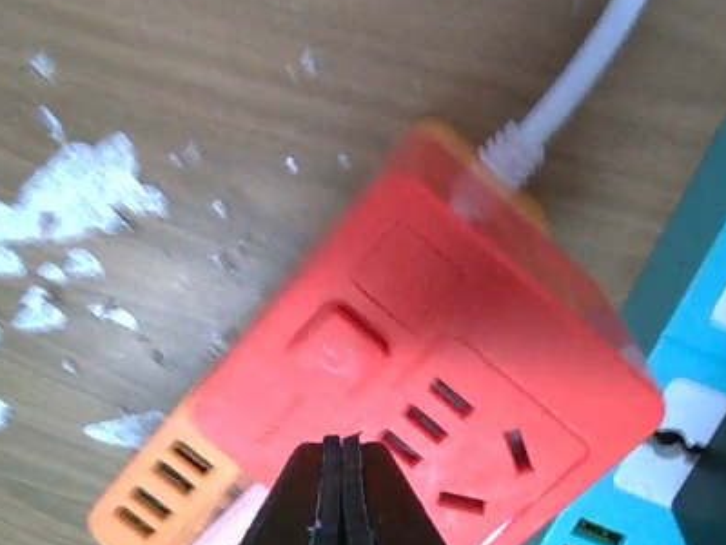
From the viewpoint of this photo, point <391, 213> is 10.9 cm away.
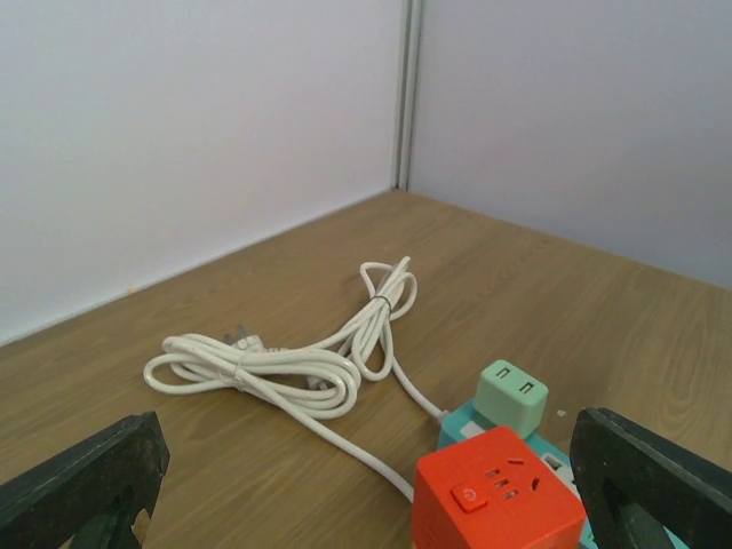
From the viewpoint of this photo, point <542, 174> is 70.2 cm away.
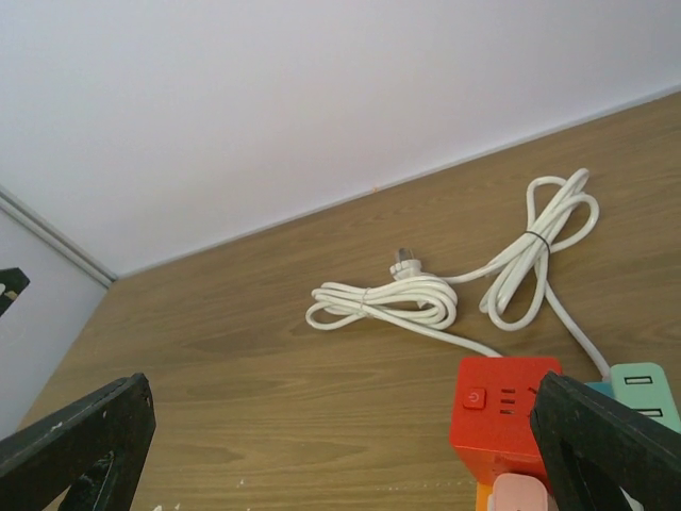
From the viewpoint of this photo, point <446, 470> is 31.4 cm away.
